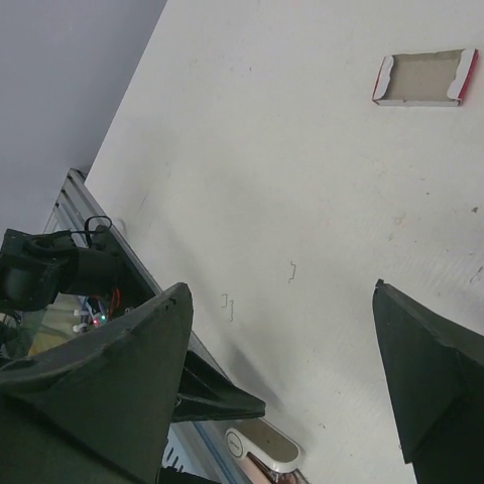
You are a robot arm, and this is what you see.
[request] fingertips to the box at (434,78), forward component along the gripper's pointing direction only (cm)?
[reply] around 20.4 centimetres
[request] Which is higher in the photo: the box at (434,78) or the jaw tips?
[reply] the box at (434,78)
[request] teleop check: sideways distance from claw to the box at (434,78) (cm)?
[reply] right: 11.3 centimetres
